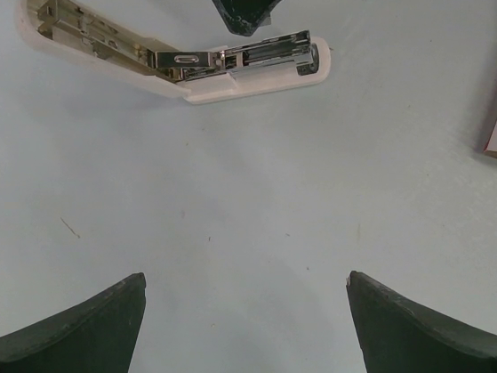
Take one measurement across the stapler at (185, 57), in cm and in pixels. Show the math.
Physical size ≈ 16.8 cm
Edges: (20, 34), (324, 78)
Size in the image = √((324 - 20)² + (78 - 34)²) = 307 px
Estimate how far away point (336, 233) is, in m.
0.22
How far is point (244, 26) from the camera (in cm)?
16.9
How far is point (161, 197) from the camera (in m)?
0.26
